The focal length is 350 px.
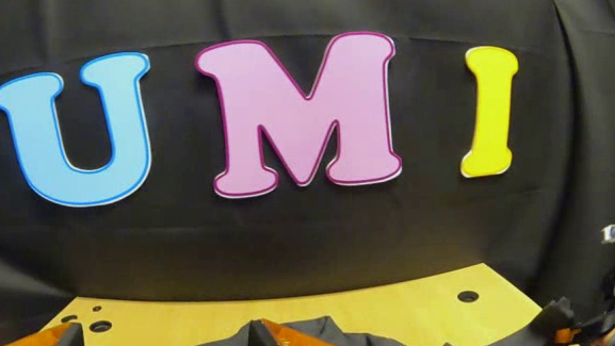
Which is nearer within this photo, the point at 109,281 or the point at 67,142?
the point at 67,142

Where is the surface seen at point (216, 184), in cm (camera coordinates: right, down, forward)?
(-16.4, 2.4, 60.3)

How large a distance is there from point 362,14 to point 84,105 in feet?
1.797

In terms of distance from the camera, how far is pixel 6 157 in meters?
0.490

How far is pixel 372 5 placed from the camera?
0.553 m

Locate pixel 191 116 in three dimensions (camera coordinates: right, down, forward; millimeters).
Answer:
(-198, -113, 561)

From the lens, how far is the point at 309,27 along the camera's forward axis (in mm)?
552

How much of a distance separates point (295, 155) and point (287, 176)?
0.150 feet

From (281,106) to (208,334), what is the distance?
537 mm

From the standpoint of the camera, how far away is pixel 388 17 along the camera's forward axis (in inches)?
22.04

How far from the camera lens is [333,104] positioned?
588 millimetres

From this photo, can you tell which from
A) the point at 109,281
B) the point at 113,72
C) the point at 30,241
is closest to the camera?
the point at 113,72

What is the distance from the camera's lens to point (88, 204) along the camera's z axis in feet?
1.840

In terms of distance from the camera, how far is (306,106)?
22.93 inches

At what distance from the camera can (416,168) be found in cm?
64.9

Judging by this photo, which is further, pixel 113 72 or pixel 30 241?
pixel 30 241

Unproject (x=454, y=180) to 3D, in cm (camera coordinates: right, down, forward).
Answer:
(31.5, 1.6, 66.8)

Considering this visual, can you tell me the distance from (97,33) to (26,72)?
17.5 cm

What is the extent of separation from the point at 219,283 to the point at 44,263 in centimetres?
44.3

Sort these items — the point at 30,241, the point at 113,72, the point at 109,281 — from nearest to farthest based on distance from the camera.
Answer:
the point at 113,72, the point at 30,241, the point at 109,281

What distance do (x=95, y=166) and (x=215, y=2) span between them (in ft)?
1.367

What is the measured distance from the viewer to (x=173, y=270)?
2.236 feet

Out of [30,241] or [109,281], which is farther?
[109,281]
